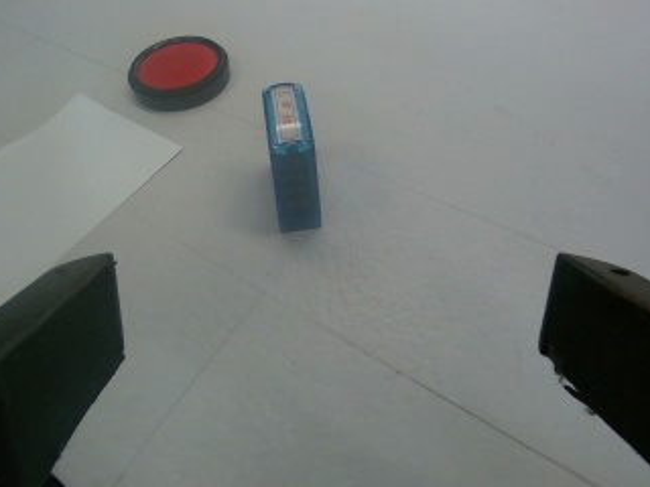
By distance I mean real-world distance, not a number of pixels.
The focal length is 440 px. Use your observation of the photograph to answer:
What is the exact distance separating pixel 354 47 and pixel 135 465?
0.288 m

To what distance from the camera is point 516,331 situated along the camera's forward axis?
0.192 m

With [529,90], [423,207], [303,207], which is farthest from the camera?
[529,90]

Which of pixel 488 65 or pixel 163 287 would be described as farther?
pixel 488 65

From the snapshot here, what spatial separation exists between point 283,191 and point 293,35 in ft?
0.607

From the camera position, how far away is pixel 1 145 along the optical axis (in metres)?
0.271

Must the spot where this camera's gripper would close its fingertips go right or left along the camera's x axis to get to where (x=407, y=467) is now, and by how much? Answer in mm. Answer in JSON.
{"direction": "right", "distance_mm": 30}

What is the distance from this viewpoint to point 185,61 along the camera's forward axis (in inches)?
11.61

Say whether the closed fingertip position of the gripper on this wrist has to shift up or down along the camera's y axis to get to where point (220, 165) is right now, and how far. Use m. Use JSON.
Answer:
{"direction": "up", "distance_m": 0.052}

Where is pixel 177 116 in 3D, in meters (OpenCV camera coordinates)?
(-0.096, -0.083, 0.280)

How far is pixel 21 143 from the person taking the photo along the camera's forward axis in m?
0.270

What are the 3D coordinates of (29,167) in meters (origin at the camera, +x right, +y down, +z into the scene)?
(-0.182, -0.047, 0.257)

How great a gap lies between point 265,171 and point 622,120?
0.675 ft

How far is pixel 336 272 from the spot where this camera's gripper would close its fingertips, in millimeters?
98

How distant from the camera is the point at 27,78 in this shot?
312 millimetres

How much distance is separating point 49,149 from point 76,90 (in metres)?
0.062

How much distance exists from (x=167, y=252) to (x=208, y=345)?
0.188 feet

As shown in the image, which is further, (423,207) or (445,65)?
(445,65)

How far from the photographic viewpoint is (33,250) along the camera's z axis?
22.1 centimetres

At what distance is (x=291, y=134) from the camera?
0.186 meters

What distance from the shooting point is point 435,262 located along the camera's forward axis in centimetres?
21.2

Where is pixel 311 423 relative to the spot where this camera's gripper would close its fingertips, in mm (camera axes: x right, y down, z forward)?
(-5, 64, 59)

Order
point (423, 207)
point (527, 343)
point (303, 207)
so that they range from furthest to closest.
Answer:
point (423, 207) > point (303, 207) > point (527, 343)

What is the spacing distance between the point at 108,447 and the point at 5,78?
0.298 m

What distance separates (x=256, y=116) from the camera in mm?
277

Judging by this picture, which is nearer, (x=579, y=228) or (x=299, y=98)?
(x=299, y=98)

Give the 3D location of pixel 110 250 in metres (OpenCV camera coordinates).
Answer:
(-0.111, 0.004, 0.220)
